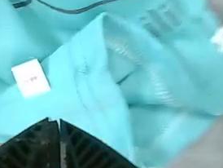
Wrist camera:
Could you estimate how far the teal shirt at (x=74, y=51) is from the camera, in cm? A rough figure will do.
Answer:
21
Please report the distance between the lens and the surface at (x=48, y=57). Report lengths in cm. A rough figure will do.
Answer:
21
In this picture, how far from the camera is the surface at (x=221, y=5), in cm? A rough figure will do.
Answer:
22
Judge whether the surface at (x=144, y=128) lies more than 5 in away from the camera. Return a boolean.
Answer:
true
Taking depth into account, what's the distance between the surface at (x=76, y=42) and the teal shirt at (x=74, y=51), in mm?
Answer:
5
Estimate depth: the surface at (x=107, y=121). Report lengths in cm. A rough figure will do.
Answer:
22
